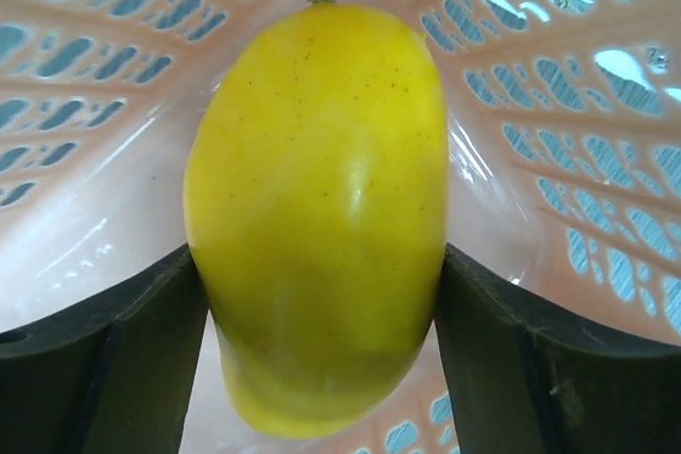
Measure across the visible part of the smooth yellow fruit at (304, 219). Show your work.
Real span: about 6.9 cm
Endpoints: (184, 219), (448, 219)
Span in the image = 448 - 184 = 264 px
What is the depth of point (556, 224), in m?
0.177
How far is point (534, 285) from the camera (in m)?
0.197
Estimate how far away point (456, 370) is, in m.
0.120
